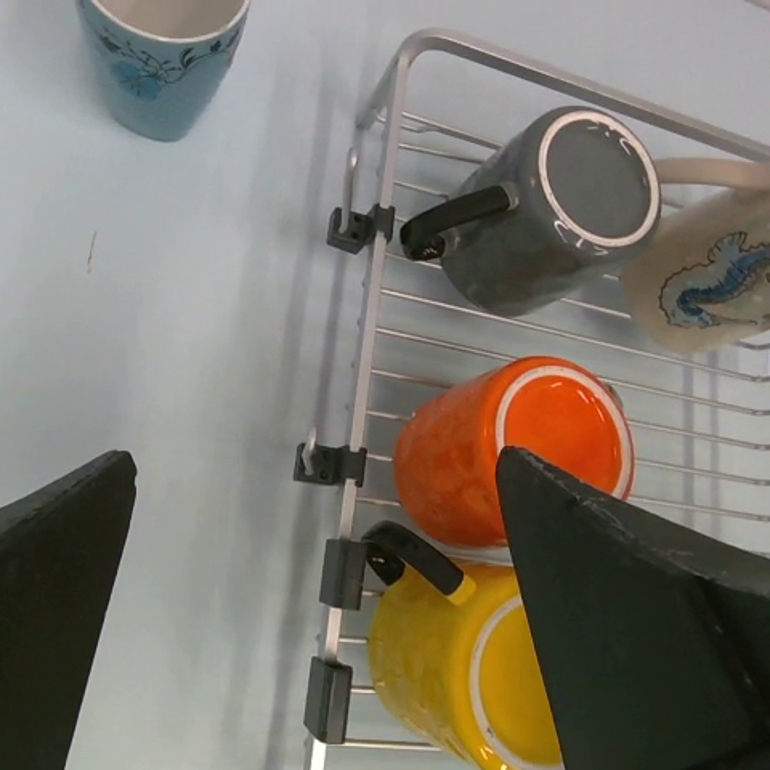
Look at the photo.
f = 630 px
Q1. Tell me the sideways distance I'd have to cover to line up with the yellow mug at 453,658. [m]
A1. Right by 0.053 metres.

Q2. depth from camera for the blue mug at 161,52
[m]
A2. About 0.285 metres.

Q3. How far must the fingertips go to be at the beige mug at 730,268, in m?
A3. About 0.304 metres.

Q4. am I lined up on the blue mug at 161,52 to within 0.05 metres
Answer yes or no.
A4. No.

Q5. Suppose you drive the end effector forward by 0.05 metres. Would you still come up short of the orange mug at 543,405? Answer yes or no.
A5. Yes.

Q6. For alignment with the dish rack at 721,448, what lateral step should the arm take, in m?
A6. Right by 0.296 metres.

